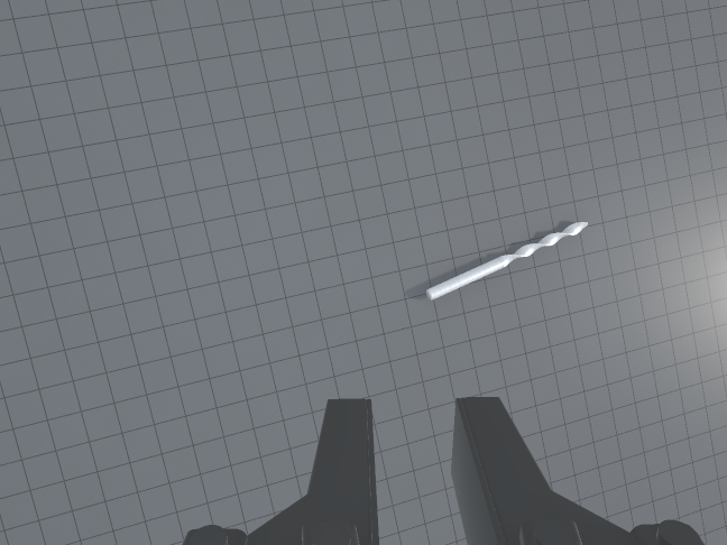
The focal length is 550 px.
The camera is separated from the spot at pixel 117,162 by 16 cm.
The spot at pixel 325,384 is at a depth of 17 cm.
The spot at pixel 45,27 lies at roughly 15 cm from the camera.
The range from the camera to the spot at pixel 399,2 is 17 cm.
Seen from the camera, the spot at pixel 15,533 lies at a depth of 15 cm.
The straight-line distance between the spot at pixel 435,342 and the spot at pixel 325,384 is 4 cm.
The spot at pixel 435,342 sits 18 cm from the camera.
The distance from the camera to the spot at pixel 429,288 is 18 cm.
